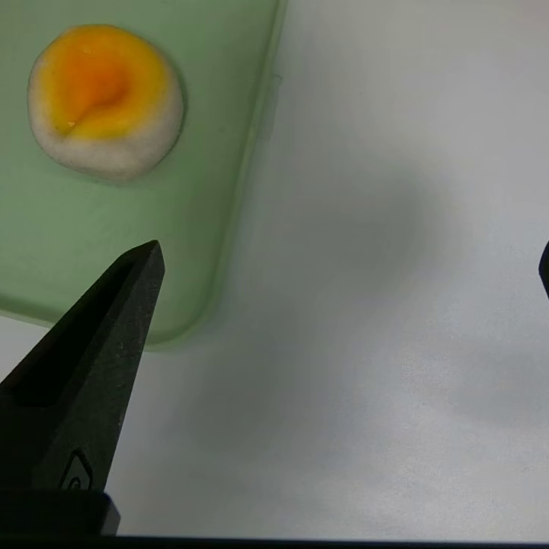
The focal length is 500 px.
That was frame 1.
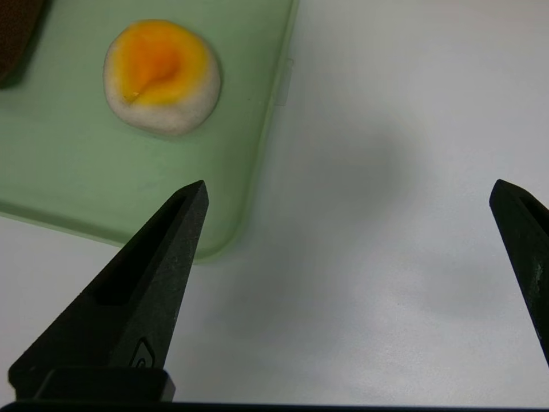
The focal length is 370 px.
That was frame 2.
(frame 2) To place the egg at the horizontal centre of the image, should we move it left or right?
Right.

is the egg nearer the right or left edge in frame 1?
Left.

